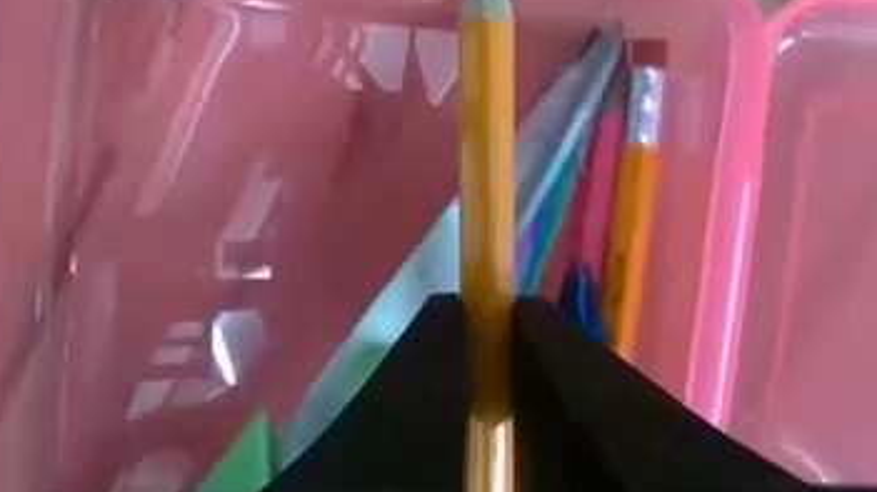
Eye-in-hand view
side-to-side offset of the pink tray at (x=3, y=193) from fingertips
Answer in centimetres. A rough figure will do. 9 centimeters left
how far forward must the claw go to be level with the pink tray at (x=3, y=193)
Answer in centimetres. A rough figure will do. 5 centimeters
